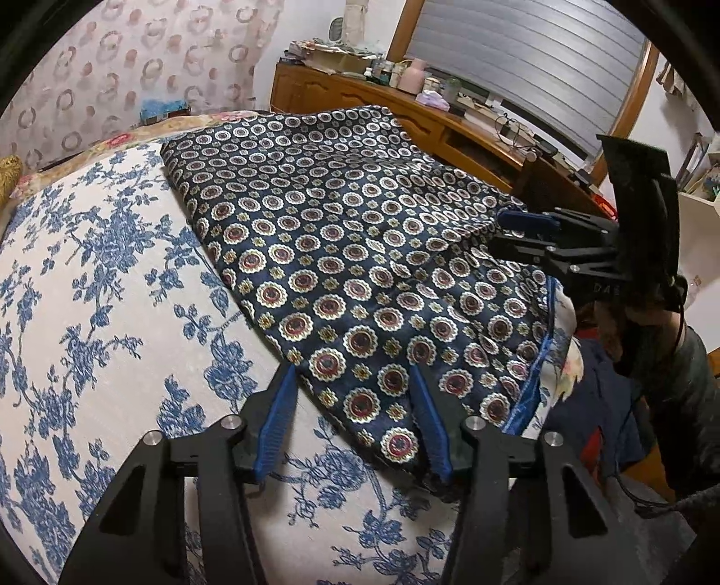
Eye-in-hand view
Which sits in front relative to the camera, pixel <275, 442> or pixel <473, 283>?
Pixel <275, 442>
what is distance of pixel <365, 195> to the camera
20.4 cm
Along the viewing direction, how far away is pixel <175, 479>?
6.0 cm
What's the depth of pixel <386, 213> in this frame?
19.6 cm
I'm checking: pixel <375, 483> further than 16 cm from the camera?
No
distance from camera to pixel <253, 495>?
8.9 cm
